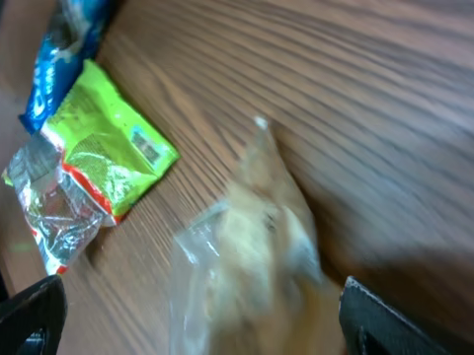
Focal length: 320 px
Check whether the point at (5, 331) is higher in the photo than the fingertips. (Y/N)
N.
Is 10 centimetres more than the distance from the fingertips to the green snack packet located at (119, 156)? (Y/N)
N.
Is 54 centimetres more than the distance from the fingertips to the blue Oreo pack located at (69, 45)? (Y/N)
Y.
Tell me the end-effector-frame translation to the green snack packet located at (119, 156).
Left: 6.6 centimetres, down: 2.1 centimetres and forward: 16.8 centimetres.
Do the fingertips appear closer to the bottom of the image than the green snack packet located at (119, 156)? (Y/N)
Y.
